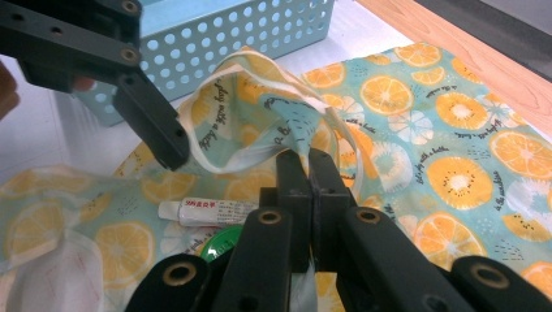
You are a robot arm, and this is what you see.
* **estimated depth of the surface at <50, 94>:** 12 in
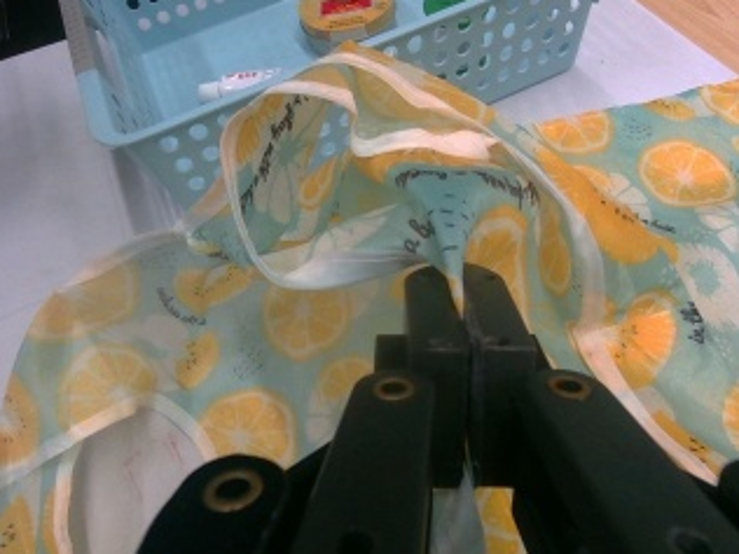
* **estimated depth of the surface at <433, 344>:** 3 in
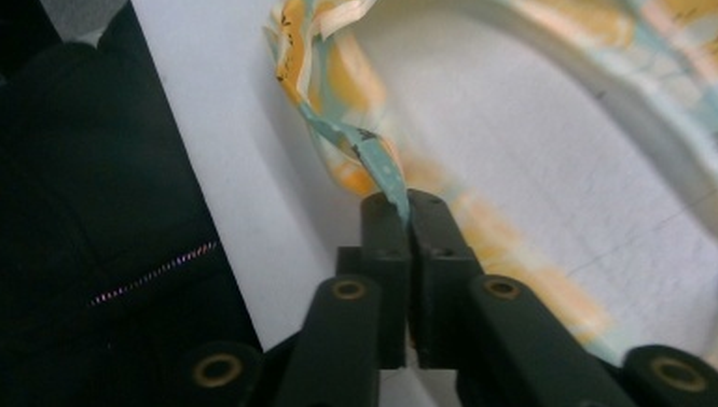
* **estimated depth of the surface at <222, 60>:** 7 in
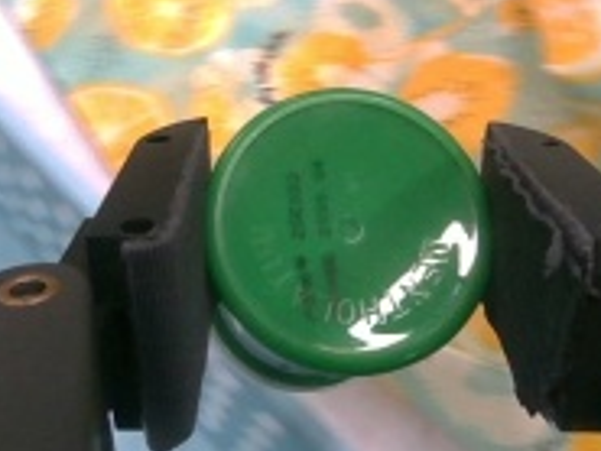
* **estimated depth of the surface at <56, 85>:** 11 in
